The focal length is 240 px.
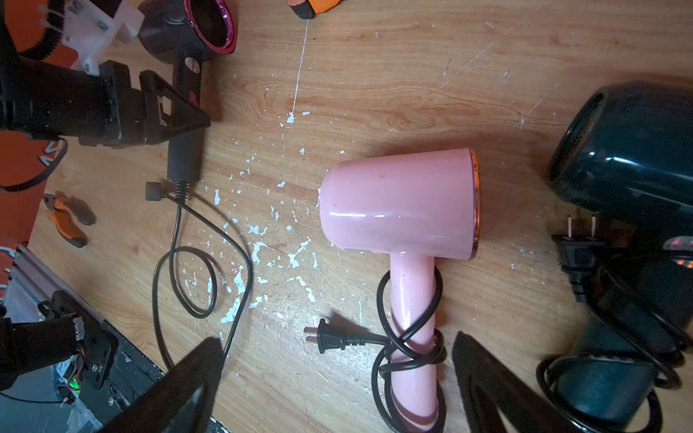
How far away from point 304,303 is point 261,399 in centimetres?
11.1

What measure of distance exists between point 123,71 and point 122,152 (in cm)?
24.8

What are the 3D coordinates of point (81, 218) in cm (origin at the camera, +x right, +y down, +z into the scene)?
(-44.6, 1.3, 41.9)

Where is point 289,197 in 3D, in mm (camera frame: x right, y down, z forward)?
(-58, -15, 284)

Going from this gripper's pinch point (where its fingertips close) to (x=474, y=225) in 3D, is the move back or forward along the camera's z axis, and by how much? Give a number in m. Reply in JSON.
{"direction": "forward", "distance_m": 0.054}

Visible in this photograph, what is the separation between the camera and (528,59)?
20.9 cm

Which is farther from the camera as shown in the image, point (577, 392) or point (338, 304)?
point (338, 304)

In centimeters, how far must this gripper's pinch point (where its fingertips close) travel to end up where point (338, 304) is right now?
15.6

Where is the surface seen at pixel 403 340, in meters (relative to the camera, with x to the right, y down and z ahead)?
(0.047, 0.088, 0.176)

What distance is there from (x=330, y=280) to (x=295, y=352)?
0.269 feet

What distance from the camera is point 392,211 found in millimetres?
168

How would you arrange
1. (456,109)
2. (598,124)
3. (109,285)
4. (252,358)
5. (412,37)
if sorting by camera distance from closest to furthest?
(598,124) → (456,109) → (412,37) → (252,358) → (109,285)

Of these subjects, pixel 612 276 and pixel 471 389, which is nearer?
pixel 471 389

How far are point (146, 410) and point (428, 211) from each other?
152 mm

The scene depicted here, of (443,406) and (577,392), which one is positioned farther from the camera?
(443,406)

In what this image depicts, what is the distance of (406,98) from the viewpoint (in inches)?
9.66

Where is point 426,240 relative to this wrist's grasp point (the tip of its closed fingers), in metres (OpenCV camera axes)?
(0.059, -0.032, 0.070)

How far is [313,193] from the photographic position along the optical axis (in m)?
0.273

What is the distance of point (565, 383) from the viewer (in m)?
0.156

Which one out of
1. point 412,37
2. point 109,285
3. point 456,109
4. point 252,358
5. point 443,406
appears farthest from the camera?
point 109,285

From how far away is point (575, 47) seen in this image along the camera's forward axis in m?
0.198

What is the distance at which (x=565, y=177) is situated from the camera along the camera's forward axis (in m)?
0.152

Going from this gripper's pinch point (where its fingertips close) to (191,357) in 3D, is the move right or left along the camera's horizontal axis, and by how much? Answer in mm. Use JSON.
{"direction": "left", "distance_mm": 49}

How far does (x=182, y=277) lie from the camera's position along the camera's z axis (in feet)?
1.090

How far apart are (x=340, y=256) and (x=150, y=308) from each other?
301mm

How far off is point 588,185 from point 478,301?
10.8cm

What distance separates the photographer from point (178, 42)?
0.305m
